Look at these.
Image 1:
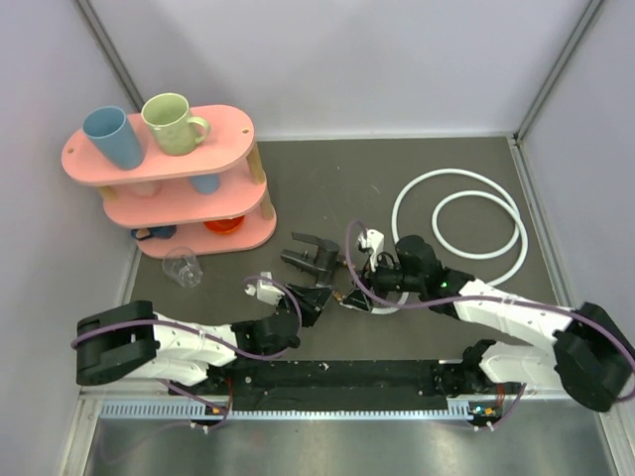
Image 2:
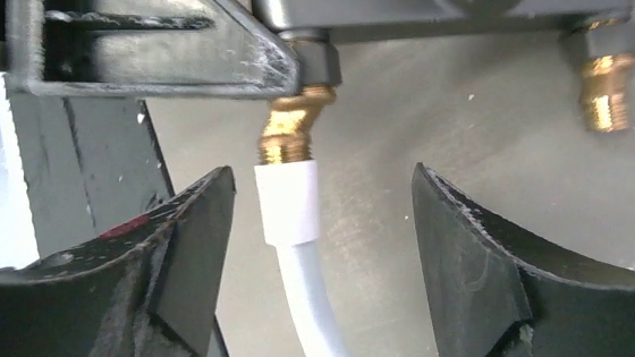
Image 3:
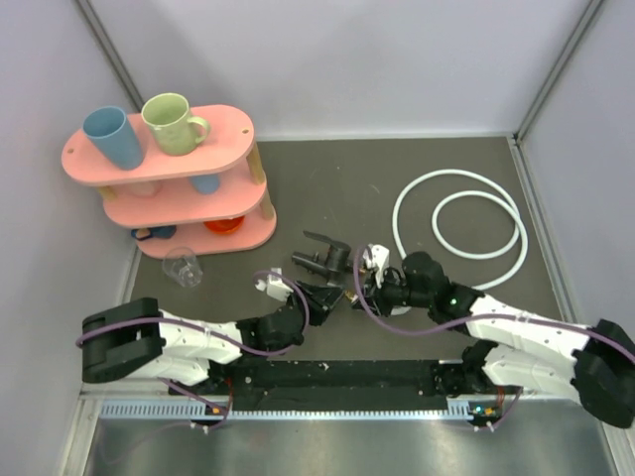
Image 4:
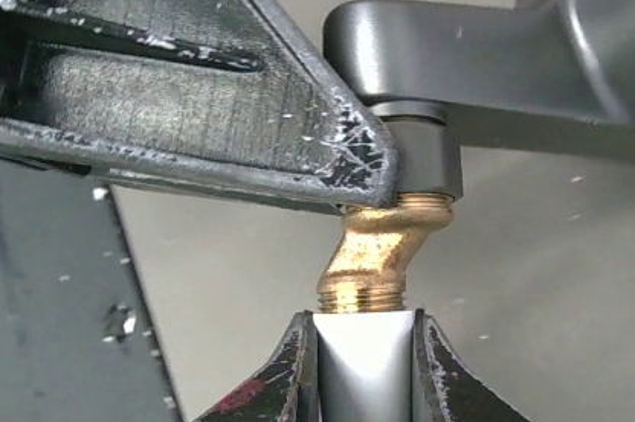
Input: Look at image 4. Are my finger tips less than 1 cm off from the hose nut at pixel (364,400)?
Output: No.
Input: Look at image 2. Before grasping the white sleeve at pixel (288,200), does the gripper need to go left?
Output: Yes.
